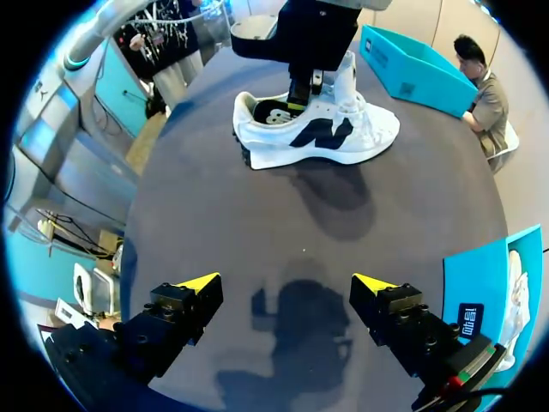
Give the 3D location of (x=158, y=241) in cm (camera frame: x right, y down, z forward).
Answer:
(-24.2, 5.8, 27.5)

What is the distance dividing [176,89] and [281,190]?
99.2 cm

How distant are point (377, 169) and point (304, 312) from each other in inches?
10.14

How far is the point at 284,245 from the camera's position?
255mm

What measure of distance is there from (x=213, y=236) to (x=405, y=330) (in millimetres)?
275

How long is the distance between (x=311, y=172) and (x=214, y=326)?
0.958 feet

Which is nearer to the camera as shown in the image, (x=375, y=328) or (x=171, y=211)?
(x=375, y=328)

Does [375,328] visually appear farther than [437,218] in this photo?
No

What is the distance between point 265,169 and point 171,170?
0.716 ft

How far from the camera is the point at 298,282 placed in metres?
0.23

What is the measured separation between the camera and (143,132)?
1.65 meters

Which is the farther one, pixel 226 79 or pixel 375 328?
pixel 226 79

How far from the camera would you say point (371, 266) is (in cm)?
23.0

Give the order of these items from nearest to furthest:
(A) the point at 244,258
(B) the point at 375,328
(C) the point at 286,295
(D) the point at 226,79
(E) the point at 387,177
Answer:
(B) the point at 375,328 < (C) the point at 286,295 < (A) the point at 244,258 < (E) the point at 387,177 < (D) the point at 226,79

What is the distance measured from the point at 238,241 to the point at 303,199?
11.7 centimetres

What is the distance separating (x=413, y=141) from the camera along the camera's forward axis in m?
0.30

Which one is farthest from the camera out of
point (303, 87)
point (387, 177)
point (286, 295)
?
point (387, 177)

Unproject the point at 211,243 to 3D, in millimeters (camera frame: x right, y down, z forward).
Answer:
(-119, 51, 265)

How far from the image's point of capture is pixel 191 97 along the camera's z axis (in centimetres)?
43.2

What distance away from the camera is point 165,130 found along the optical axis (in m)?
0.39

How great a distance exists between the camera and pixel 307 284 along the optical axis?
23.2cm

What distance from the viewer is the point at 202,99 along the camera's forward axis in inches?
16.30

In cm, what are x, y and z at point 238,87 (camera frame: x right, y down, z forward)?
(-13.7, -34.7, 41.1)
